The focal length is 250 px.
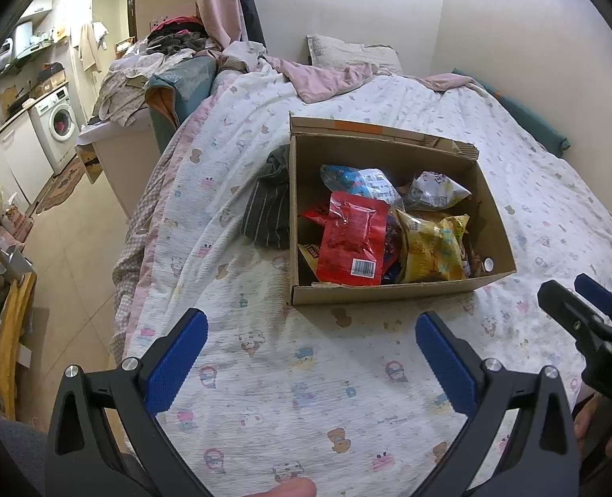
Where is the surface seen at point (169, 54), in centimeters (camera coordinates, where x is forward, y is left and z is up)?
(50.6, 44.6, 61.7)

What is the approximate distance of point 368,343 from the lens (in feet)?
0.840

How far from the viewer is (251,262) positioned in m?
0.320

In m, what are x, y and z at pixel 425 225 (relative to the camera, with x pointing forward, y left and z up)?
(0.230, -0.122, 0.023)

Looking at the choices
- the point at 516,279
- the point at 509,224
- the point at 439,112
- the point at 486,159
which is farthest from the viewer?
the point at 439,112

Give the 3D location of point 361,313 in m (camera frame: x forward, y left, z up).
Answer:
(0.279, -0.065, -0.077)

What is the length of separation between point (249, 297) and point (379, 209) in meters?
0.179

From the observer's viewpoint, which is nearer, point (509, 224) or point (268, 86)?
point (509, 224)

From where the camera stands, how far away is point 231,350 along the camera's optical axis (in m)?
0.242

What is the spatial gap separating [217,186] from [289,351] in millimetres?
274

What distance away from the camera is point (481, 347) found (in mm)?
242

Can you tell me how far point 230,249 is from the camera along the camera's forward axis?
0.327 metres

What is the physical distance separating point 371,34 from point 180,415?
195.6 cm

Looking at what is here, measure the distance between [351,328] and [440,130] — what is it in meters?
0.662

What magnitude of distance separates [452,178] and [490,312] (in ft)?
0.705

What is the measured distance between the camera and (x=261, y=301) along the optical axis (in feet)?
0.926

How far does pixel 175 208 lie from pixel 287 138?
0.912 feet

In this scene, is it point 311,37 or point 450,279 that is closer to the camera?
point 450,279

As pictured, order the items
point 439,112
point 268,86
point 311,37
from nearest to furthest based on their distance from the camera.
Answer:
point 268,86
point 439,112
point 311,37

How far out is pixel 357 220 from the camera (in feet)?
0.801

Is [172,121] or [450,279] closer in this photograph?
[450,279]

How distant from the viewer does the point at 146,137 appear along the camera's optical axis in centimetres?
55.2

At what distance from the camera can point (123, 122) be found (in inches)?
19.09
